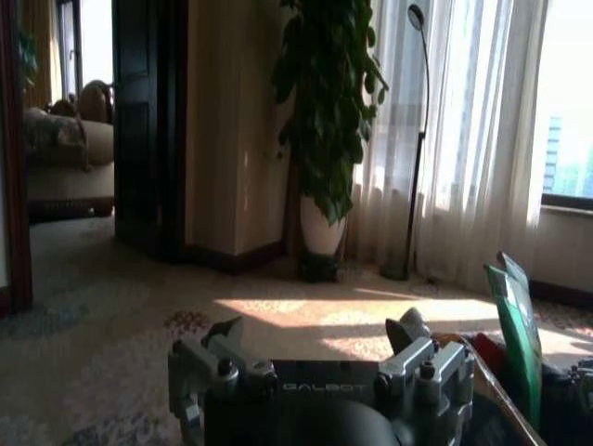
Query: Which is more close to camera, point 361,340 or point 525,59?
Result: Point 361,340.
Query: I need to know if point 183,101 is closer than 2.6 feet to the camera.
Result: No.
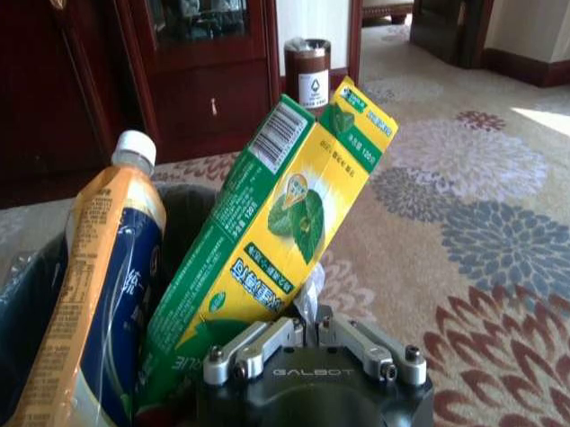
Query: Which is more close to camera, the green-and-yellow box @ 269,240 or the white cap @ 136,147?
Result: The green-and-yellow box.
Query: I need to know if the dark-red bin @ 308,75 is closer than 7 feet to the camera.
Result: Yes.
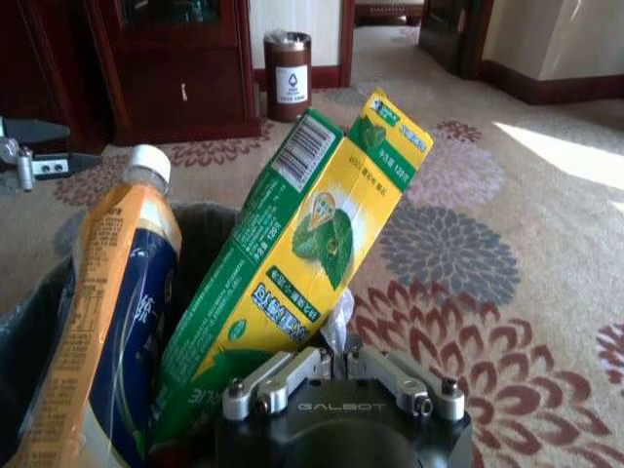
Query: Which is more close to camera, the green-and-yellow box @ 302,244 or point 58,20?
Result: The green-and-yellow box @ 302,244.
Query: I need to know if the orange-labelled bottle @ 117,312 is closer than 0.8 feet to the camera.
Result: Yes.
